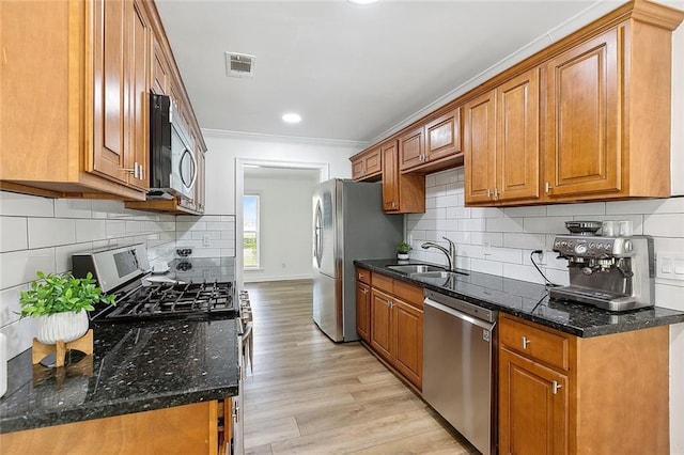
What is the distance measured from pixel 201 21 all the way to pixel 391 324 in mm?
2587

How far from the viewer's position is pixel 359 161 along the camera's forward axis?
427 centimetres

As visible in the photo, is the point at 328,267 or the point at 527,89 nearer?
the point at 527,89

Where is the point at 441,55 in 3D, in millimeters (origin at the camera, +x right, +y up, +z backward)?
(679, 1173, -2277)

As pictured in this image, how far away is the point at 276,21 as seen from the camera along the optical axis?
1.91m

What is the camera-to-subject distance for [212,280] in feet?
8.62

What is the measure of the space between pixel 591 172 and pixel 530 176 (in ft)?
1.09

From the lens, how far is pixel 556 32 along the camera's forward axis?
2002 mm

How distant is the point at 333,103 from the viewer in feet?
10.4

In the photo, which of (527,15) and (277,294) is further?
(277,294)

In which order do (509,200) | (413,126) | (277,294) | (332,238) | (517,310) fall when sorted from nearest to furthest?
(517,310) < (509,200) < (413,126) < (332,238) < (277,294)

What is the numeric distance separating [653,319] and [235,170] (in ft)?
13.0

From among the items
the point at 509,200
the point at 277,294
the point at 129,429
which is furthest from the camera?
the point at 277,294

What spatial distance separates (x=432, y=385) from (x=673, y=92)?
2074mm

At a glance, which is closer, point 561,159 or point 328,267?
point 561,159

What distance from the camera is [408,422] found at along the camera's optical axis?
7.41 feet

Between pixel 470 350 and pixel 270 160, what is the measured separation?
3276mm

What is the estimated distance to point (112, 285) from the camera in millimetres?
1746

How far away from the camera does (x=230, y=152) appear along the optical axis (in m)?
4.15

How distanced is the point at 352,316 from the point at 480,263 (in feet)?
5.14

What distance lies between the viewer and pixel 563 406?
1.42 meters

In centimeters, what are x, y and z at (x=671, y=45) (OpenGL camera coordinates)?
(154, 85, -156)

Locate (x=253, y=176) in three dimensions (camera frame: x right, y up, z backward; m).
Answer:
(-1.98, 1.14, -7.51)
